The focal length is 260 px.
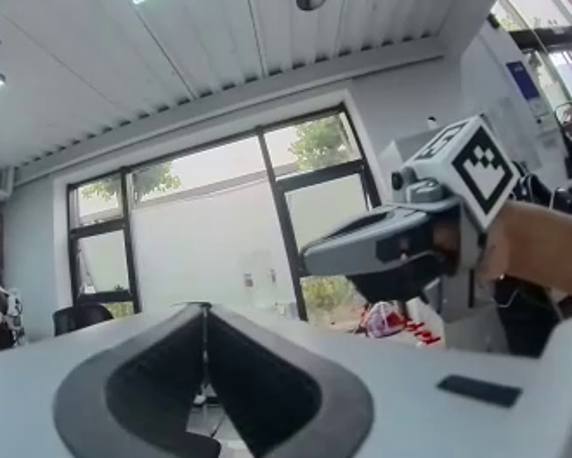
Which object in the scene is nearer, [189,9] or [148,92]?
[189,9]

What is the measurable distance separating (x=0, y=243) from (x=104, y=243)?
1335 millimetres

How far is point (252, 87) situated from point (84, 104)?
4.600 ft

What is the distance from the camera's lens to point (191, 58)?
4.912ft

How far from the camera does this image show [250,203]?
2.23m

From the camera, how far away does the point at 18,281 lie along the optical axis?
68.09 inches

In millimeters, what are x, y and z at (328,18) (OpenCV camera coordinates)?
(411, -1478, 1581)

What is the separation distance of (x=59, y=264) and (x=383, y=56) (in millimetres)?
3514

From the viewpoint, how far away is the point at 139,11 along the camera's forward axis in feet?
3.25

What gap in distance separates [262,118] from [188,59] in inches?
31.38

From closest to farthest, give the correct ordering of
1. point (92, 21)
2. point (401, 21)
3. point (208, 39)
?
point (92, 21), point (208, 39), point (401, 21)

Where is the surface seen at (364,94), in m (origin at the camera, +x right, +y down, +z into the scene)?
(0.686, -1.037, 1.992)

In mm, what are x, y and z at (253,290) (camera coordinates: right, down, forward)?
(-250, 513, 2200)

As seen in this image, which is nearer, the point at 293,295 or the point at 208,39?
the point at 208,39

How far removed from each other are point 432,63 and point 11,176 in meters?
4.33

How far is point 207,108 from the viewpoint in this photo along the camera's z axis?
190.1cm

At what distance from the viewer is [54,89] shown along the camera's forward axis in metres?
1.20

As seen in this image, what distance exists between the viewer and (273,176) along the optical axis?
2210mm

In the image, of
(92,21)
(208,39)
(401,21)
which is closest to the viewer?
(92,21)

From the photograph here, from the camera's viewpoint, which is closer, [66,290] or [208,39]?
[208,39]

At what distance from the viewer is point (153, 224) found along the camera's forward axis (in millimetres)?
2183

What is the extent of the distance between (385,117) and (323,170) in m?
0.66

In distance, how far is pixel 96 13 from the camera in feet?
2.88
